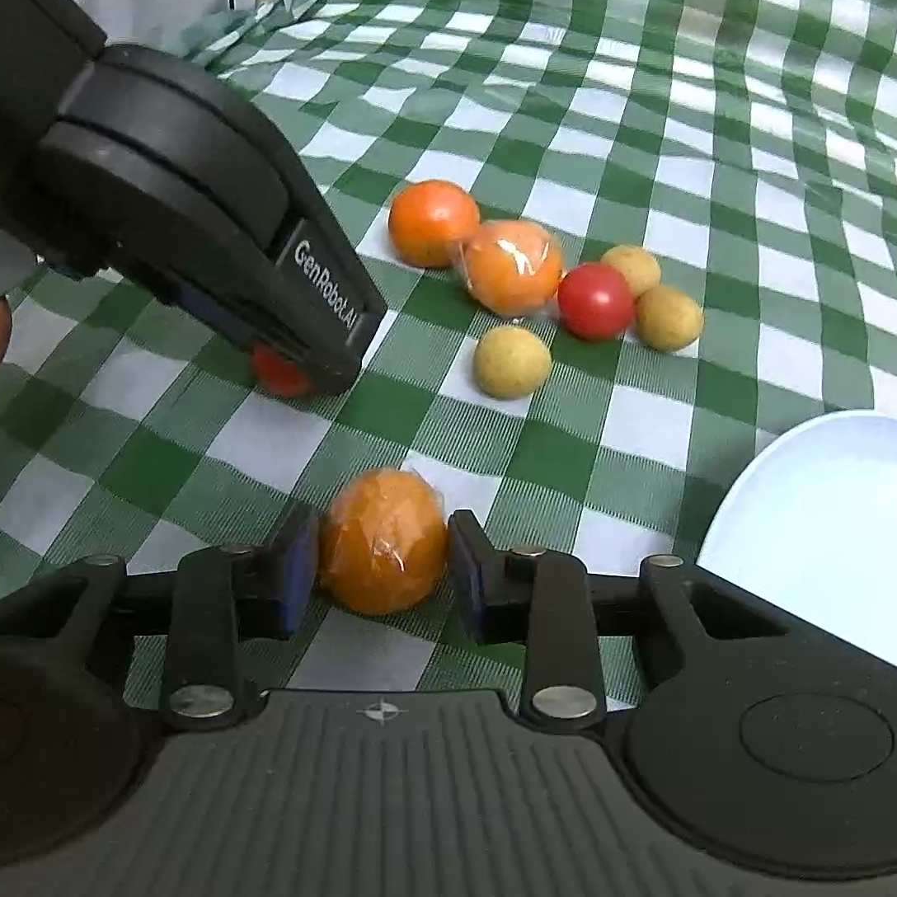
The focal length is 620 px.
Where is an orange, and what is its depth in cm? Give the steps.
Pixel: (432, 213)
Opposite edges: (401, 258), (456, 186)
Size in the image = sqrt((456 - 401)^2 + (258 - 186)^2) = 91 px
Physical size ≈ 3.8 cm
Depth = focal length * physical size / size in the image = 620 * 3.8 / 91 = 25.9 cm
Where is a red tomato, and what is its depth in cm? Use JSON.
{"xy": [597, 311], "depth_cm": 22.9}
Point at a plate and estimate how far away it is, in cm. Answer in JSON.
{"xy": [863, 523], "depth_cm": 16.9}
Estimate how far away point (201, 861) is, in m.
0.036
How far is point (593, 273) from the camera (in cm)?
23.3
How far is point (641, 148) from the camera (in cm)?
32.0
